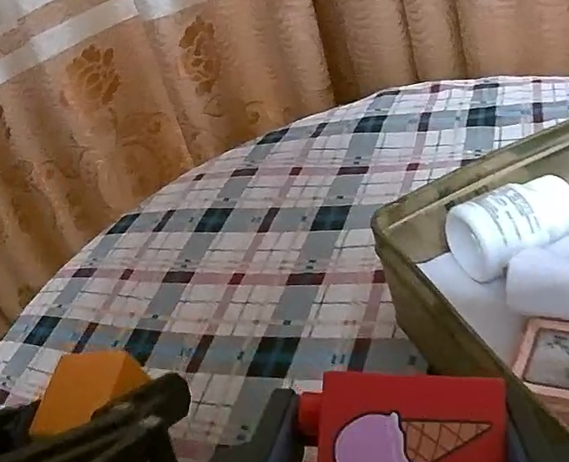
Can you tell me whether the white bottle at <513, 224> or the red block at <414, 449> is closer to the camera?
In the depth comparison of the white bottle at <513, 224> and the red block at <414, 449>, the closer one is the red block.
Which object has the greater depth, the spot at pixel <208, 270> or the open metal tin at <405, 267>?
Comparing how far the spot at pixel <208, 270> and the open metal tin at <405, 267> are from the camera, the farther is the spot at pixel <208, 270>.
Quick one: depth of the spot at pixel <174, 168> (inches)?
Measured from the camera, the spot at pixel <174, 168> is 29.2 inches away.
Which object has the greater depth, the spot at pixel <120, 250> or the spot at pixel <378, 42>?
Given the spot at pixel <120, 250> and the spot at pixel <378, 42>, the farther one from the lens is the spot at pixel <378, 42>.
